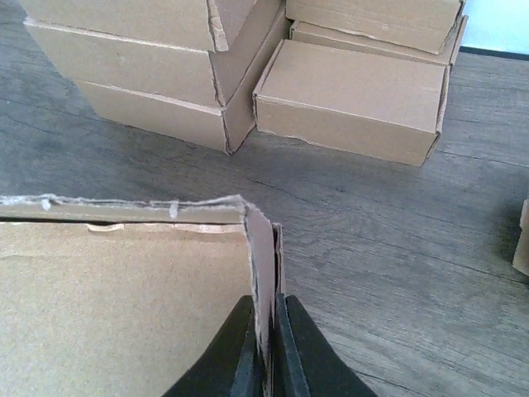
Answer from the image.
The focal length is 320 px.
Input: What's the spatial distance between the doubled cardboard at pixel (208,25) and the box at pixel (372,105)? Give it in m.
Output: Approximately 0.168 m.
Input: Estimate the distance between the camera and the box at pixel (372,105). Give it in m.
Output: Approximately 0.309 m.
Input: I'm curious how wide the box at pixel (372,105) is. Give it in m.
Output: Approximately 0.106 m.
